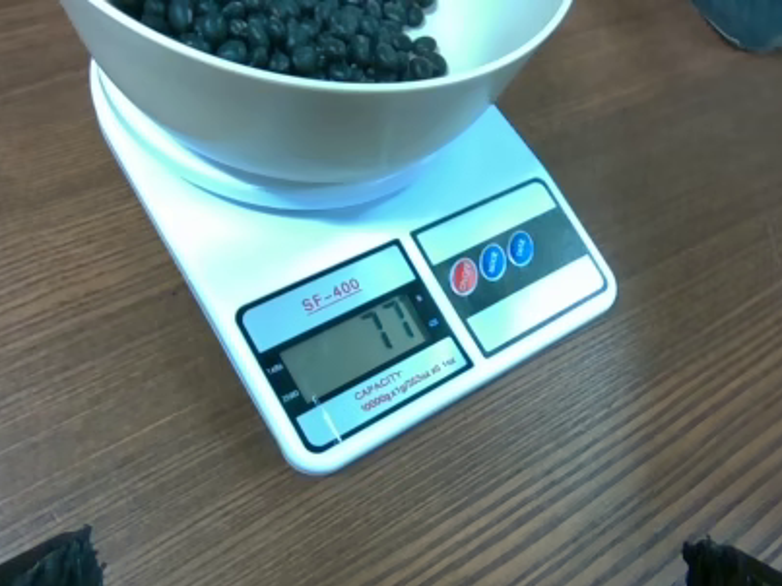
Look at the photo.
Along whichever side is longest, how long is the display seen at (377,332)? Answer in centimeters. Digits only.
Answer:
5.0
How wide does the hand have to open to take the display seen at (377,332)? Answer in centimeters. Digits only.
Answer:
2.0
